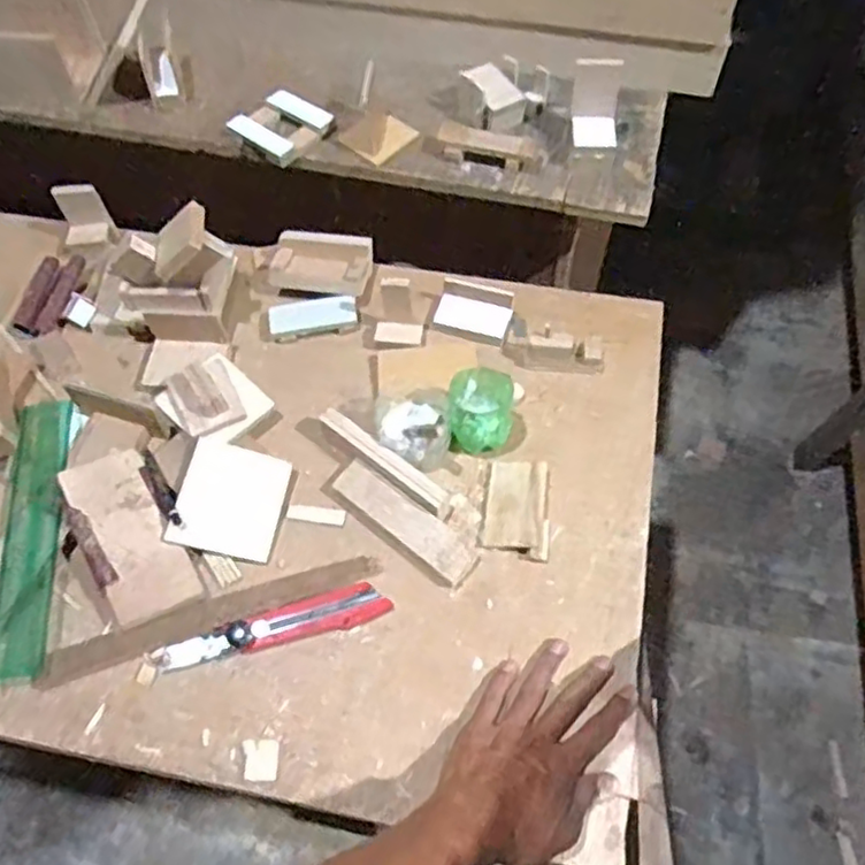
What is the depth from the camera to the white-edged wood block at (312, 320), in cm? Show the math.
Edge pixels: (267, 324), (357, 310)
Real size across the view ≈ 9.2 cm
Size in the image = √((357 - 267)² + (324 - 310)²) = 91 px
Focal length ≈ 760 px
Depth = focal length × real size / size in the image = 760 × 9.2 / 91 = 76.8 cm
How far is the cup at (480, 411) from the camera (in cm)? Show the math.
Edge pixels: (479, 366), (479, 455)
Real size across the view ≈ 8.0 cm
Size in the image = 455 - 366 = 89 px
Depth = focal length × real size / size in the image = 760 × 8.0 / 89 = 68.3 cm
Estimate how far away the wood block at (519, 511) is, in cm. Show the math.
Edge pixels: (534, 462), (534, 561)
Real size across the view ≈ 8.7 cm
Size in the image = 561 - 462 = 99 px
Depth = focal length × real size / size in the image = 760 × 8.7 / 99 = 66.8 cm
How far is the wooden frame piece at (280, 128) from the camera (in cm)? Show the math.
Edge pixels: (226, 127), (334, 116)
Real size across the view ≈ 12.8 cm
Size in the image = √((334 - 226)² + (127 - 116)²) = 109 px
Depth = focal length × real size / size in the image = 760 × 12.8 / 109 = 89.2 cm
